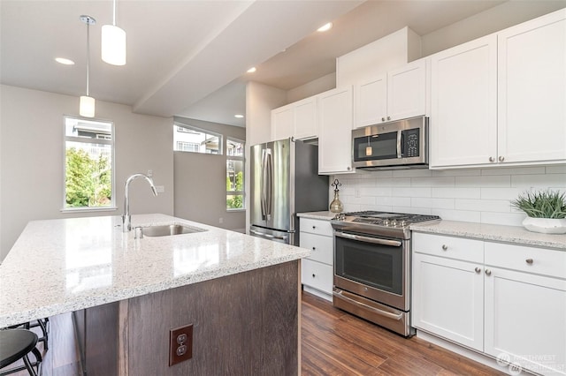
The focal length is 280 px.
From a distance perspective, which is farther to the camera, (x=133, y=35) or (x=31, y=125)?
(x=31, y=125)

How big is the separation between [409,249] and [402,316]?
1.75ft

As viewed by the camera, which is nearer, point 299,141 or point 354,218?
point 354,218

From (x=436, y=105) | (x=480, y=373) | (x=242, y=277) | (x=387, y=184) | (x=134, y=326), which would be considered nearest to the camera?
(x=134, y=326)

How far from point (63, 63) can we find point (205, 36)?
6.22 ft

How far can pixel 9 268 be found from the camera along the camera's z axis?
1048 millimetres

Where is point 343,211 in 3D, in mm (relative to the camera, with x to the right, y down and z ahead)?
(753, 291, 3455)

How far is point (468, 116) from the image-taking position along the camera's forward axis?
2.16 meters

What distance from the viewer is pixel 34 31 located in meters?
2.51

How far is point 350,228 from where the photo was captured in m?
2.59

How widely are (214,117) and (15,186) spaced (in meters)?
3.55

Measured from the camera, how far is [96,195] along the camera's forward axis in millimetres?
4586

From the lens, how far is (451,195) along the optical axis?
2533mm

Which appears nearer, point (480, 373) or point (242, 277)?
point (242, 277)

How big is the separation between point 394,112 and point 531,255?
1.51 meters

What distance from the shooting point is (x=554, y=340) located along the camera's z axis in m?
1.57

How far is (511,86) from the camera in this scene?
6.40 ft

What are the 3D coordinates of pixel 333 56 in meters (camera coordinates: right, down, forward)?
(0.59, -1.54, 3.24)

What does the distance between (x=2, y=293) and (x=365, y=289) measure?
2.35 meters

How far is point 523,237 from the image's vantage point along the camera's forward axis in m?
1.69

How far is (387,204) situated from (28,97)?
201 inches

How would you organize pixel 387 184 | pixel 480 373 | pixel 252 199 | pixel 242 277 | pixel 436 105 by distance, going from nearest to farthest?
pixel 242 277
pixel 480 373
pixel 436 105
pixel 387 184
pixel 252 199

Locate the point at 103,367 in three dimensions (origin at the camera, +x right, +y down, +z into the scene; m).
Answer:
(-0.72, 0.72, 1.12)
